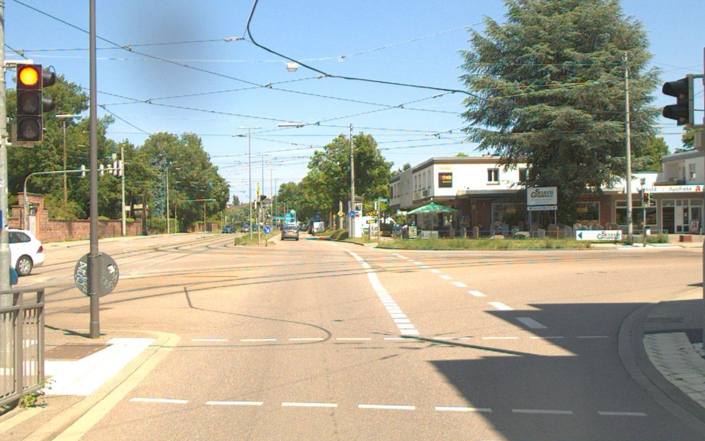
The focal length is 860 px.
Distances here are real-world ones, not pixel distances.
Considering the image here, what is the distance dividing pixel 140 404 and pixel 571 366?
4.78 metres

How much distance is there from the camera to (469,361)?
32.6 ft

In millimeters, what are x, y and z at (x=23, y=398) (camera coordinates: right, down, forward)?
(-2716, 1401, 7061)

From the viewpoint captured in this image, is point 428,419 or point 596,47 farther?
point 596,47

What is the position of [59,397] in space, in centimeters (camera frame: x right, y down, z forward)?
(-261, 150, 761)

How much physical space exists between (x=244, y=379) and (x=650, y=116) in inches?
2320

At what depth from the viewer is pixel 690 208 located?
7223 centimetres

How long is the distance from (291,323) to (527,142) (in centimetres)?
4938

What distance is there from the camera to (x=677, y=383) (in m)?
8.54

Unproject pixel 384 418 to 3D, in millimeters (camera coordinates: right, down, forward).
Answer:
(259, 1513, 6945)

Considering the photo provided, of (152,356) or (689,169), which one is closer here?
(152,356)

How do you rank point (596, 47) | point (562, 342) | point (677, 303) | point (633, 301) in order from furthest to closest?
1. point (596, 47)
2. point (633, 301)
3. point (677, 303)
4. point (562, 342)

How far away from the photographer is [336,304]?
16781 mm

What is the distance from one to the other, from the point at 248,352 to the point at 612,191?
6514 cm

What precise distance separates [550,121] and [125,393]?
5326cm

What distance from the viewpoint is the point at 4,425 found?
6425 mm

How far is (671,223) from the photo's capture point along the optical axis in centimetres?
7540

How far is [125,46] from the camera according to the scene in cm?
2004

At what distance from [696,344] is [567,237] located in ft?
164

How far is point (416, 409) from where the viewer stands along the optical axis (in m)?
7.40

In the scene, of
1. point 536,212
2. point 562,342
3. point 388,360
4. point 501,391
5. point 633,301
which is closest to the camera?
point 501,391

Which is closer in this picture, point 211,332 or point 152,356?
point 152,356

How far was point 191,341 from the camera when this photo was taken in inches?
455
